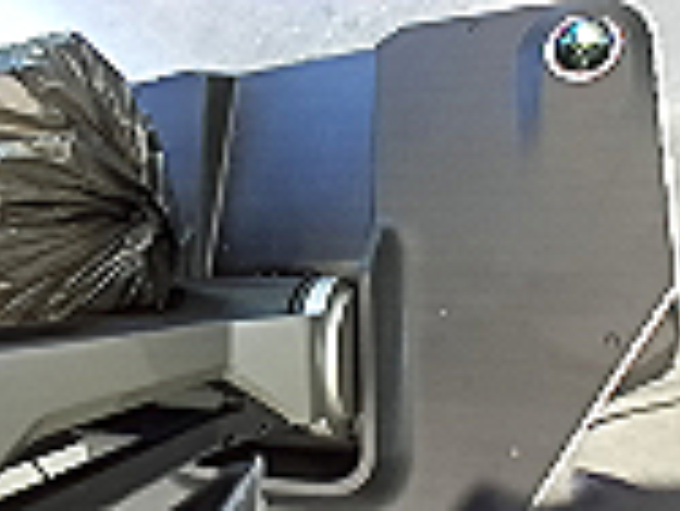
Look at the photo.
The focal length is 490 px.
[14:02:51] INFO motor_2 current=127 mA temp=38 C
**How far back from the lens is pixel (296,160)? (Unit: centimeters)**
49.2 cm

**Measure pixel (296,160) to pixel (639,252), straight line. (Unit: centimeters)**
31.0 cm

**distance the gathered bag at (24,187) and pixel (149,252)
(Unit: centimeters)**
8.2 cm

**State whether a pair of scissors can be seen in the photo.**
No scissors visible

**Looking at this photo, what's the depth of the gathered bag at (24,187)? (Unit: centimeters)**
26.7 cm

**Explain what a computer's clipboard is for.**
It temporarily holds copied or cut data so it can be pasted elsewhere.

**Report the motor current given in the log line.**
127 mA

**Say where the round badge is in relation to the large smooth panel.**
The round badge is on the panel, near its top right corner.

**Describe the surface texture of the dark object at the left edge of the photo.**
It is wrinkled, with creases that gather toward one point.

